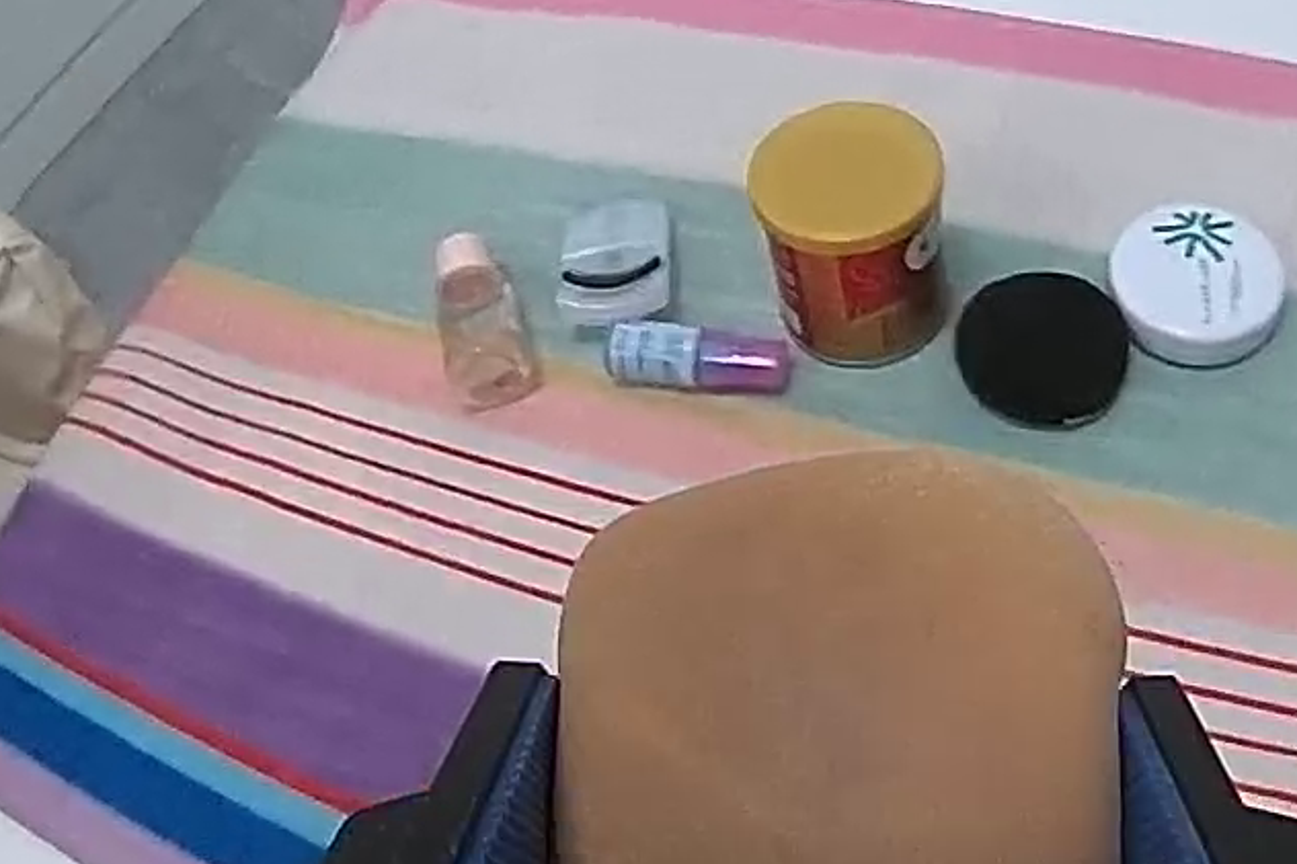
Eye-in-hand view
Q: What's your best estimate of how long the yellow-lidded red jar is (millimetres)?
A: 80
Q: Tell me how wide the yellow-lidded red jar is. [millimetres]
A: 50
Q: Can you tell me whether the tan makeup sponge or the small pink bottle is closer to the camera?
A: tan makeup sponge
